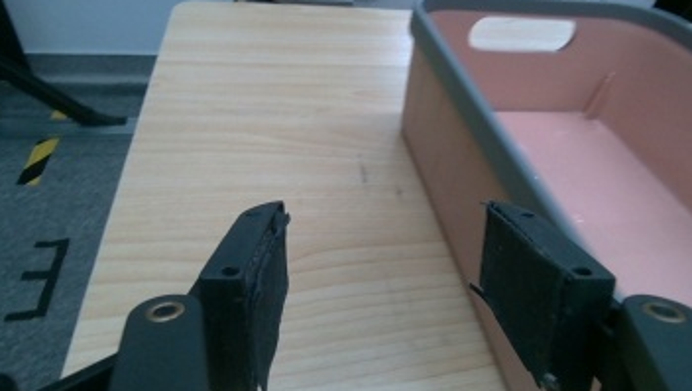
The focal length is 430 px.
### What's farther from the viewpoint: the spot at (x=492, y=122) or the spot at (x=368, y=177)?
The spot at (x=368, y=177) is the farther one.

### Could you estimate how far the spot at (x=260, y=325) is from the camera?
Looks like 0.077 m.

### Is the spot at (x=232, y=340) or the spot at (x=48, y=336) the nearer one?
The spot at (x=232, y=340) is closer.

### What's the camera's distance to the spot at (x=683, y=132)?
It's about 0.286 m away.

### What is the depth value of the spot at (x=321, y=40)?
0.420 m, roughly.

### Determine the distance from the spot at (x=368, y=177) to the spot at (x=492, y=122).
Approximately 0.113 m.

